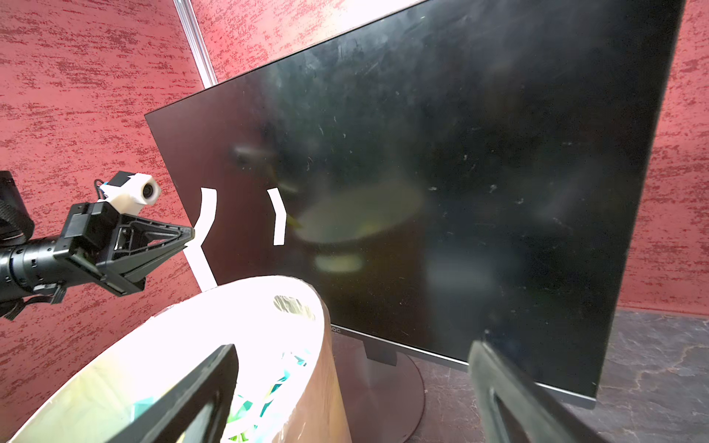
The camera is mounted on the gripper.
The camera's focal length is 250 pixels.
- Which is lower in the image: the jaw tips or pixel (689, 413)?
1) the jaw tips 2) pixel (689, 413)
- 2)
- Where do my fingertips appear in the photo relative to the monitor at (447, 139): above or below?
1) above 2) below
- 2)
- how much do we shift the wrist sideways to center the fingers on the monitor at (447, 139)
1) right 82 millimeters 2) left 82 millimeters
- 1)
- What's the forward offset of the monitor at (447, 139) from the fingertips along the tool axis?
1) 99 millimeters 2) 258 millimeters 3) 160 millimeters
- 3)
